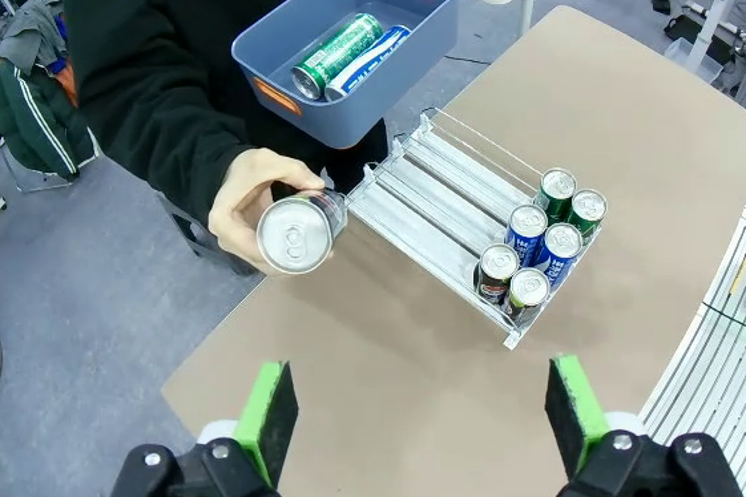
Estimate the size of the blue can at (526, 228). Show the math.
Physical span ≈ 7.0 cm
Endpoints: (518, 254), (534, 206)
Span in pixels = √((534 - 518)² + (254 - 206)²) = 51 px
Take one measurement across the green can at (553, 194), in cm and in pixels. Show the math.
Physical span ≈ 4.5 cm
Endpoints: (540, 190), (570, 200)
Span in pixels = √((570 - 540)² + (200 - 190)²) = 32 px
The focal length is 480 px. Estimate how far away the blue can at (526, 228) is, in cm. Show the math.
Distance from the camera = focal length × physical span / span in pixels = 480 × 7.0 / 51 = 65.9 cm
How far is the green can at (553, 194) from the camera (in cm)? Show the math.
Distance from the camera = focal length × physical span / span in pixels = 480 × 4.5 / 32 = 67.5 cm
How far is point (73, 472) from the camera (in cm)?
130.6
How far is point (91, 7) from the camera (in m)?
0.469
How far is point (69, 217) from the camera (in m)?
1.874
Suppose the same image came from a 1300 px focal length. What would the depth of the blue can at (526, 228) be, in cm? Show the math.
Distance from the camera = focal length × physical span / span in pixels = 1300 × 7.0 / 51 = 178.4 cm
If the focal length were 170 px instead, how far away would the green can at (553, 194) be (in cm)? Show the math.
Distance from the camera = focal length × physical span / span in pixels = 170 × 4.5 / 32 = 23.9 cm
